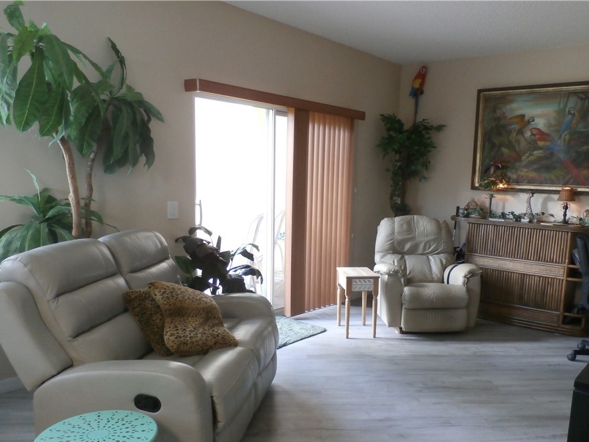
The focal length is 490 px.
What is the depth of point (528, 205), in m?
4.738
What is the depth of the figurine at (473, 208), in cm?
507.2
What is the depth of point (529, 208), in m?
4.738
